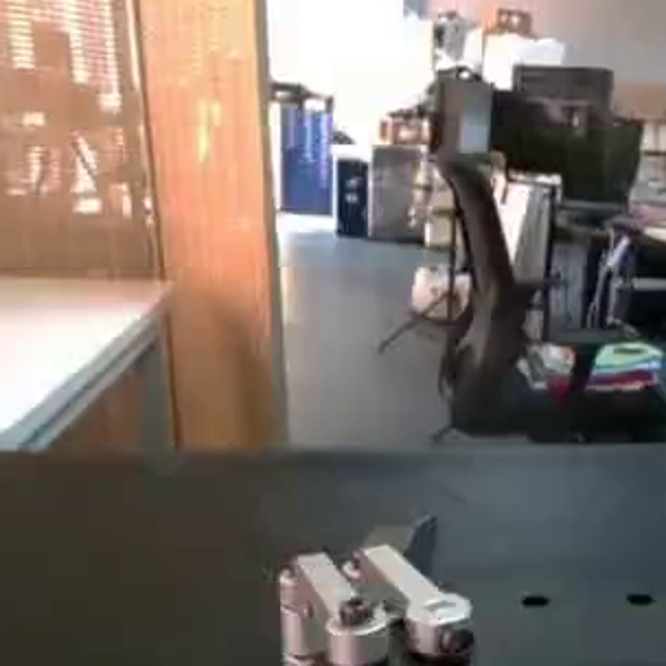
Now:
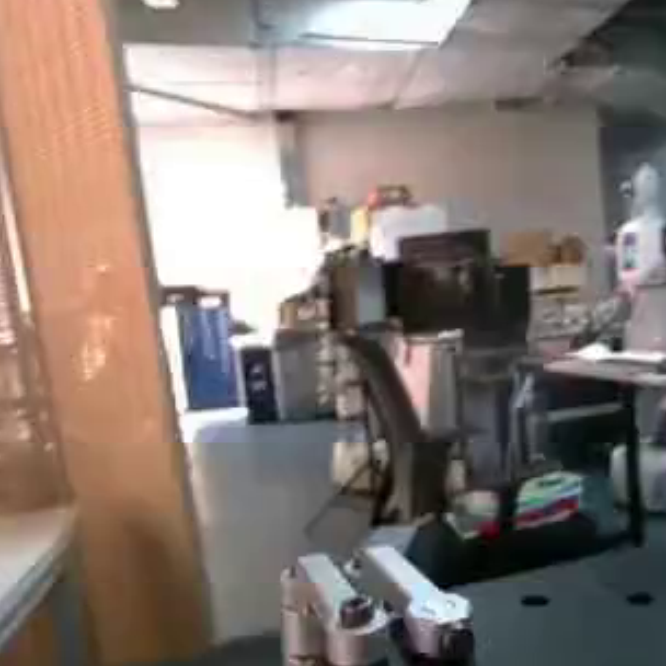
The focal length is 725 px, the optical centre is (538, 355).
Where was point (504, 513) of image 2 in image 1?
[578, 373]
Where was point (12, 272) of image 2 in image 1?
[126, 35]
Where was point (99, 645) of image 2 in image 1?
[181, 418]
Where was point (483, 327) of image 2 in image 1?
[585, 178]
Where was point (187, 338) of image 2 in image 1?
[288, 137]
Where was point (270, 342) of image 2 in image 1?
[368, 157]
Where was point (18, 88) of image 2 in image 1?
out of view
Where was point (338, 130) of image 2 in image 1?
out of view
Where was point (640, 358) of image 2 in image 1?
out of view
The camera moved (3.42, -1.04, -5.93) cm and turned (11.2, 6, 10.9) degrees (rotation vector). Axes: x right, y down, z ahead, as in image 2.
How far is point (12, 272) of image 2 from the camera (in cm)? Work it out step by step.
Same point in image 1: (126, 35)
Lens distortion: too large to triangulate
Estimated depth ≈ 118.8 cm
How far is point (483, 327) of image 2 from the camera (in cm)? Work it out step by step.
Same point in image 1: (585, 178)
Lens distortion: small
With the camera's turn undone = (585, 178) rotated by (-11.2, -6, -10.9) degrees = (489, 324)
Disparity in x = 489 - 483 = 6 px, too small to triangulate
Estimated depth ≈ 257.5 cm
